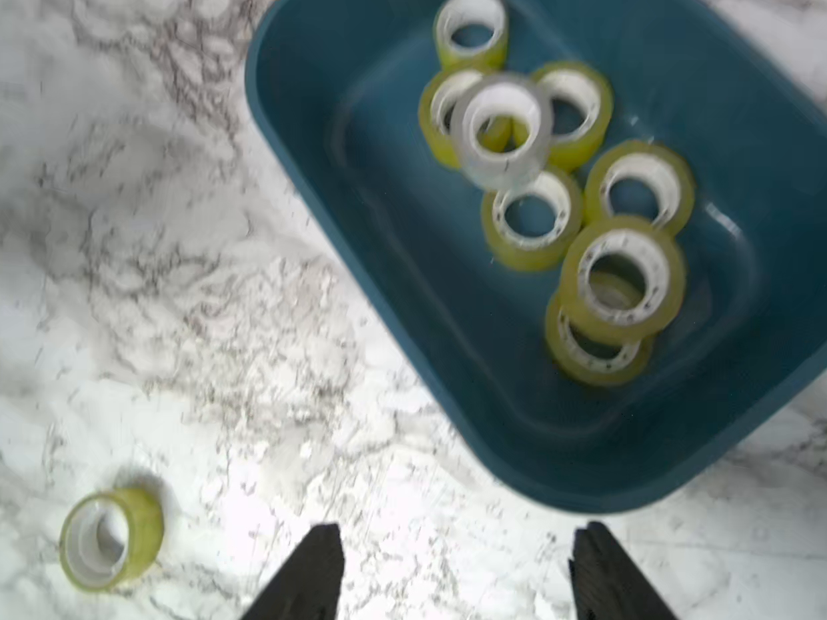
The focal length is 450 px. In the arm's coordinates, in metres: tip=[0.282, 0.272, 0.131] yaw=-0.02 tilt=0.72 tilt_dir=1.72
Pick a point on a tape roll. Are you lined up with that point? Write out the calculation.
Tape roll: pixel (114, 525)
Spot straight below the gripper: (498, 481)
Error right in the picture ~ -0.204 m
Error up in the picture ~ -0.025 m
Picture right, in the arm's axes = (cos(yaw), sin(yaw)) = (cos(-0.02), sin(-0.02)) = (1.000, -0.020)
Picture up, in the arm's axes = (-sin(yaw), cos(yaw)) = (0.020, 1.000)
Move = error right * picture right + error up * picture up = -0.204 * (1.000, -0.020) + (-0.025) * (0.020, 1.000) = (-0.204, -0.021) m
New position = tip + move = (0.282, 0.272) + (-0.204, -0.021) = (0.078, 0.251) m
Length of the move = sqrt((-0.204)**2 + (-0.021)**2) = 0.205 m
Lined up (within 0.02 m)? 0.205 >= 0.02, so no
